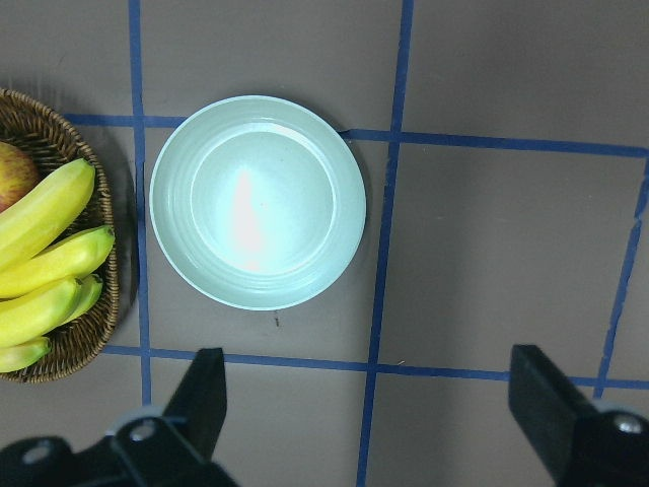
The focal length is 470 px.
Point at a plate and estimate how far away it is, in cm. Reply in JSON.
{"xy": [258, 190], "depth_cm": 44.6}
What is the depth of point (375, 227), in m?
0.460
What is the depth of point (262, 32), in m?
0.419
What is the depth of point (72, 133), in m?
0.404
